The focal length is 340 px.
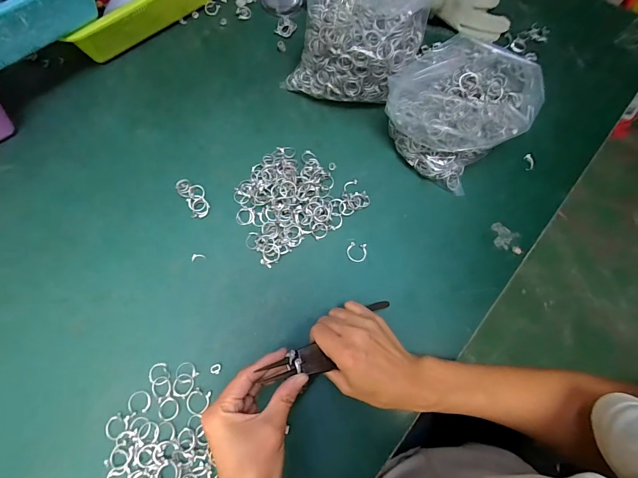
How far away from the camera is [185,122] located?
0.487 m

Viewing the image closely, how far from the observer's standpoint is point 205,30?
0.538 m

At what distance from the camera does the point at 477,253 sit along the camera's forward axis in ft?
1.350

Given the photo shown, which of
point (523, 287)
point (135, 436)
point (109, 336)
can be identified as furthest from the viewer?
point (523, 287)

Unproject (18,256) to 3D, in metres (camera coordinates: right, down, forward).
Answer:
(-0.370, 0.022, 0.423)

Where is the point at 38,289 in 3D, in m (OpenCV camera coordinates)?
(-0.336, 0.060, 0.412)

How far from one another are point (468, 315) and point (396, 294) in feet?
0.270

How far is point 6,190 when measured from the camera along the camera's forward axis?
0.448 meters

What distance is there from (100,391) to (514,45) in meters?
0.732

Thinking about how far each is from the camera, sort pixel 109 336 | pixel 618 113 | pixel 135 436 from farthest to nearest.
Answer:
pixel 618 113, pixel 109 336, pixel 135 436

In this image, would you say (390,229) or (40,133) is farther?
(40,133)

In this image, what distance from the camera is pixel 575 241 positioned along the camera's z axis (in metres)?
1.126

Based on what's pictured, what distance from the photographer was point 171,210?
0.439m

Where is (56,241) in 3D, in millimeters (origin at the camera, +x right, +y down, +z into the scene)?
(-328, 3, 430)

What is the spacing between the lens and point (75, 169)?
45.6 centimetres

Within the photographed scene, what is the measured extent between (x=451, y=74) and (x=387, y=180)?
5.50 inches

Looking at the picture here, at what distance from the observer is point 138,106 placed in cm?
49.4

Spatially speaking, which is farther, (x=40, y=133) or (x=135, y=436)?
(x=40, y=133)

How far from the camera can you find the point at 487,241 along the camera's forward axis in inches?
16.64

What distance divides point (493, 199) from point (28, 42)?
608 millimetres

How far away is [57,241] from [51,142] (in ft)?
0.486

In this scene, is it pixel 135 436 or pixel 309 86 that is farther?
pixel 309 86

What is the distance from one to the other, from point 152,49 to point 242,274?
38.7 cm
